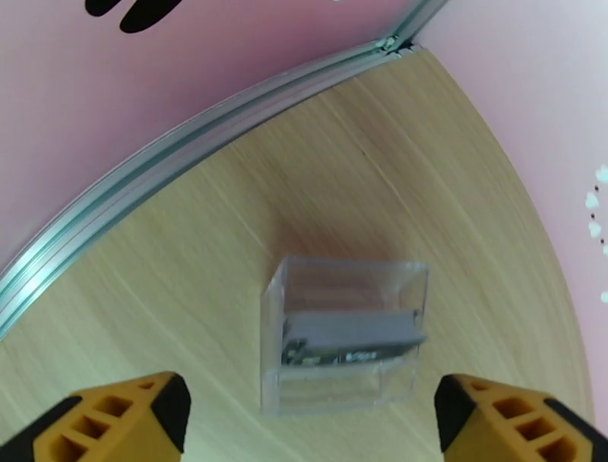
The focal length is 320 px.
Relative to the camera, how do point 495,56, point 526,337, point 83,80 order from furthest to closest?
point 526,337, point 495,56, point 83,80

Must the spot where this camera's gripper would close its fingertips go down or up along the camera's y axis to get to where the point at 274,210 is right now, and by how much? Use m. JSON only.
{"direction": "up", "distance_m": 0.069}

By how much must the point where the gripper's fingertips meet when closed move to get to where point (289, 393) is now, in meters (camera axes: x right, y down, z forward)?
(-0.016, 0.073, 0.137)

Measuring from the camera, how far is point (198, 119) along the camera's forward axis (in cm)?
25.7

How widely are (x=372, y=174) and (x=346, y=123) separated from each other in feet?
0.178

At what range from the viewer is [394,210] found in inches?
11.14

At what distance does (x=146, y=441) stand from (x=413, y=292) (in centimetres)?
25.3

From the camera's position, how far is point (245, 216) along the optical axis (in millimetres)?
242

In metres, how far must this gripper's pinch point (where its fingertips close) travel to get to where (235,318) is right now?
0.147

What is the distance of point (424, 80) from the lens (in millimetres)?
333

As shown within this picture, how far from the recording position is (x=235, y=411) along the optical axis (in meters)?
0.213

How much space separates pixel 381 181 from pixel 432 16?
0.261 m

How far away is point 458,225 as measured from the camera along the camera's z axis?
12.01 inches

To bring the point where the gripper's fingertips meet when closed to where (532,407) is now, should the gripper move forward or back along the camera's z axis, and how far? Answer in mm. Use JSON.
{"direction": "back", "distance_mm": 31}

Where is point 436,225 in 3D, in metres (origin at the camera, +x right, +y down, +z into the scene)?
(0.127, -0.012, 0.295)

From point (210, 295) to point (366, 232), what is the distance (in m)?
0.138

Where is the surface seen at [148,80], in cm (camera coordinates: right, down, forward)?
(-12.3, -12.1, 20.1)

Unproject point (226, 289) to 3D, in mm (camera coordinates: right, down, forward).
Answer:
(-59, 38, 228)

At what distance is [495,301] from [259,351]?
25.9cm

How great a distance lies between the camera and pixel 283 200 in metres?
0.253

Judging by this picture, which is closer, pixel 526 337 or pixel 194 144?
pixel 194 144

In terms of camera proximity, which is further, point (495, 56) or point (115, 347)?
point (495, 56)

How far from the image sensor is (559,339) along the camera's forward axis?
1.138ft

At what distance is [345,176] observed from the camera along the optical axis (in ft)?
0.898

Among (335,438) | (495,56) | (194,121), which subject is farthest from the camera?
(495,56)

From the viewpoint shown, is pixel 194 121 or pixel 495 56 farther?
pixel 495 56

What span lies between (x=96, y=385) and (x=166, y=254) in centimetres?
12.2
